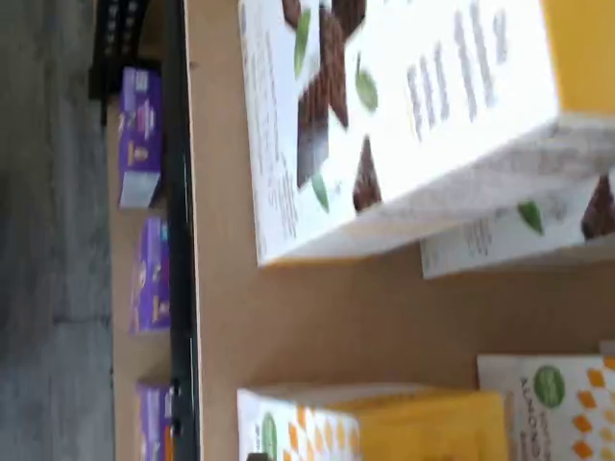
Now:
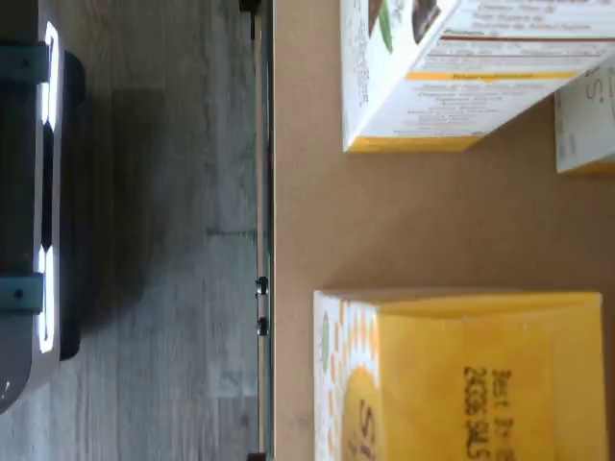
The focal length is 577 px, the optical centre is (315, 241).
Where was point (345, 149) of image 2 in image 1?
[261, 263]
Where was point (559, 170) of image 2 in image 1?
[425, 275]
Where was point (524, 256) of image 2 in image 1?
[404, 346]
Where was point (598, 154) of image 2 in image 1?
[455, 266]
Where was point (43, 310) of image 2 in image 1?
out of view
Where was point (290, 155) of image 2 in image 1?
[213, 270]
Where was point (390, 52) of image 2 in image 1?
[327, 212]
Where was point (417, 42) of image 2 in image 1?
[358, 213]
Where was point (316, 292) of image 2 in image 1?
[241, 391]
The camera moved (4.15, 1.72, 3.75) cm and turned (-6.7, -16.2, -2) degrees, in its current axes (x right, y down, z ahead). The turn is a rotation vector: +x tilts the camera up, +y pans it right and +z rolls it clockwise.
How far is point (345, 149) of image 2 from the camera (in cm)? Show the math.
Match in image 1: (261, 263)
Lens distortion: small
With the camera's turn undone = (261, 263) rotated by (6.7, 16.2, 2) degrees = (426, 196)
Parallax in x = 426 - 345 = 81 px
Pixels from centre = 426 - 315 = 111 px
Depth = (focal length * move right - pixels from centre * move ahead) / parallax = (577 * 4.15 - 111 * 3.75) / 81 = (2394.55 - 416.25) / 81 = 1978.3 / 81 = 24.4 cm
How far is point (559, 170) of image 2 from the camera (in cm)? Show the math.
Match in image 1: (425, 275)
Lens distortion: small
With the camera's turn undone = (425, 275) rotated by (6.7, 16.2, 2) degrees = (609, 214)
Parallax in x = 609 - 559 = 50 px
Pixels from centre = 609 - 315 = 294 px
Depth = (focal length * move right - pixels from centre * move ahead) / parallax = (577 * 4.15 - 294 * 3.75) / 50 = (2394.55 - 1102.5) / 50 = 1292.05 / 50 = 25.8 cm
